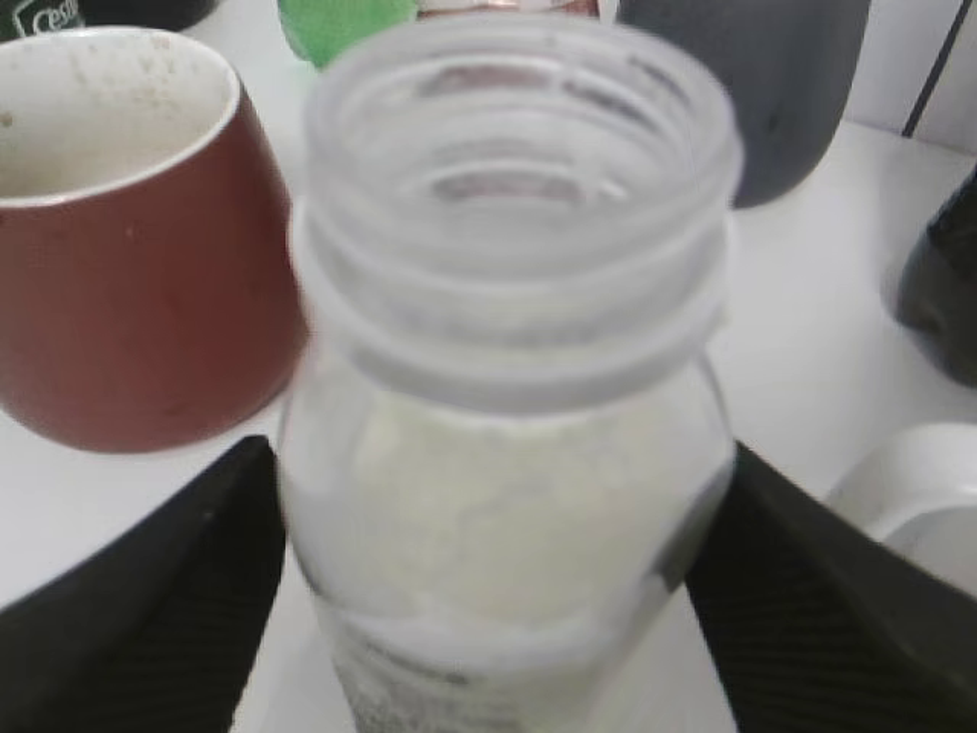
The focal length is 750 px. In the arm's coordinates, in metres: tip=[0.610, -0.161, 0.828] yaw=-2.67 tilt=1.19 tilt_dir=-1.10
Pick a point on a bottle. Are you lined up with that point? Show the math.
Bottle: pixel (321, 29)
Where the gripper would land if lowered vertically: (481, 652)
Error right in the image ≈ -0.066 m
Error up in the image ≈ 0.260 m
Image right, in the arm's axes = (cos(yaw), sin(yaw)) = (cos(-2.67), sin(-2.67)) = (-0.891, -0.454)
Image up, in the arm's axes = (-sin(yaw), cos(yaw)) = (0.454, -0.891)
Move = error right × image right + error up × image up = -0.066 × (-0.891, -0.454) + 0.260 × (0.454, -0.891) = (0.177, -0.202) m
Goal = tip + move = (0.610, -0.161) + (0.177, -0.202) = (0.787, -0.363) m
Length of the move = √(0.177² + (-0.202)²) = 0.269 m
Lined up (within 0.02 m)? 0.269 ≥ 0.02, so no
